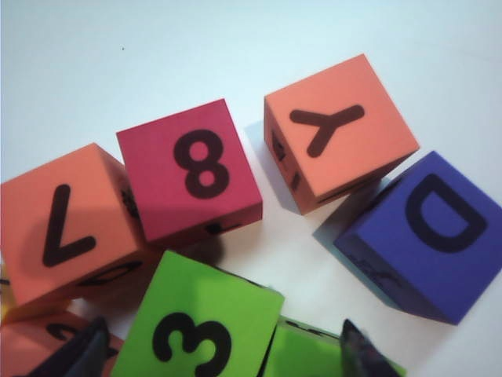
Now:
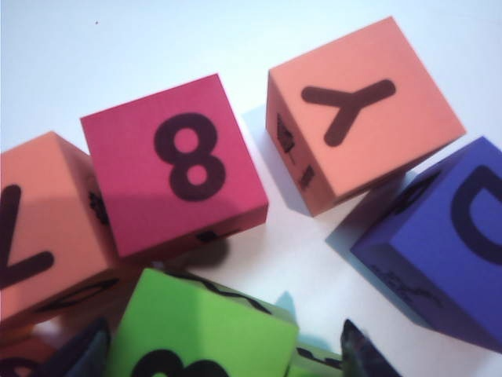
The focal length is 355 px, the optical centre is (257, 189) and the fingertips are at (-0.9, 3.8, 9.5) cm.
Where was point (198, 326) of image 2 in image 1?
[206, 295]
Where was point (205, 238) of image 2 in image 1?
[213, 230]
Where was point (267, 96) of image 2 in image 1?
[264, 116]
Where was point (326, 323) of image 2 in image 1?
[312, 303]
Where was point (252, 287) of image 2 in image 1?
[251, 273]
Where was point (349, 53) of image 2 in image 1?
[328, 83]
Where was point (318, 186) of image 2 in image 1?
[304, 189]
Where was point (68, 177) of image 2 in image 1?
[106, 179]
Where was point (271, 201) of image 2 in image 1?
[266, 200]
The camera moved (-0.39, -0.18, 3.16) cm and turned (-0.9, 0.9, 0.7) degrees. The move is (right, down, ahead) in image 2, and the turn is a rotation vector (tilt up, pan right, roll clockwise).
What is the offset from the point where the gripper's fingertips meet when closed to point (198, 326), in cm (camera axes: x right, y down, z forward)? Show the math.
Match in image 1: (206, 295)
Lens distortion: small
With the camera's turn undone = (206, 295) rotated by (0.9, -0.9, -0.7) degrees = (202, 290)
Disparity in y = 290 - 326 = -36 px
Pixels from centre = 290 - 189 = 101 px
Depth = (focal length · move down - pixels from centre · move ahead) / disparity = (355 · (-0.18) - 101 · 3.16) / (-36) = (-63.9 - 319.16) / (-36) = -383.06 / (-36) = 10.6 cm
Right of the camera = (x - centre x) · depth / focal length = (198 - 257) · 10.6 / 355 = -1.8 cm
Down from the camera = (y - centre y) · depth / focal length = (326 - 189) · 10.6 / 355 = 4.1 cm
Offset = (right, down, depth) - fingertips = (-1.8, 4.1, 10.6) - (-0.9, 3.8, 9.5) = (-0.9, 0.3, 1.1) cm
Between the fingers? maybe
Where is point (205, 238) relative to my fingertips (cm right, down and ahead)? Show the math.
Match in image 1: (213, 230)
Lens distortion: small
With the camera's turn undone = (213, 230) rotated by (0.9, -0.9, -0.7) degrees = (208, 225)
Disparity in y = 225 - 238 = -13 px
Pixels from centre = 225 - 189 = 36 px
Depth = (focal length · move down - pixels from centre · move ahead) / disparity = (355 · (-0.18) - 36 · 3.16) / (-13) = (-63.9 - 113.76) / (-13) = -177.66 / (-13) = 13.7 cm
Right of the camera = (x - centre x) · depth / focal length = (205 - 257) · 13.7 / 355 = -2.0 cm
Down from the camera = (y - centre y) · depth / focal length = (238 - 189) · 13.7 / 355 = 1.9 cm
Offset = (right, down, depth) - fingertips = (-2.0, 1.9, 13.7) - (-0.9, 3.8, 9.5) = (-1.1, -1.9, 4.2) cm
Between the fingers? no
